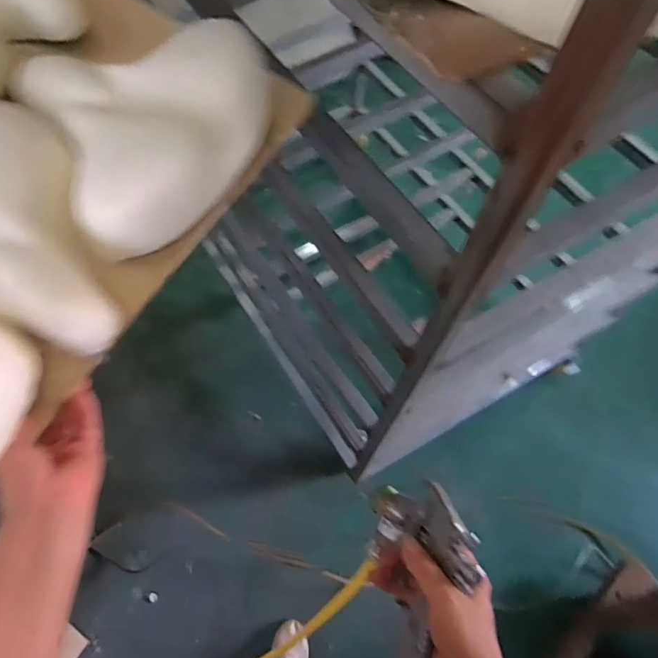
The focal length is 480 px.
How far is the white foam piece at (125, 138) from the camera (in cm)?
45.2
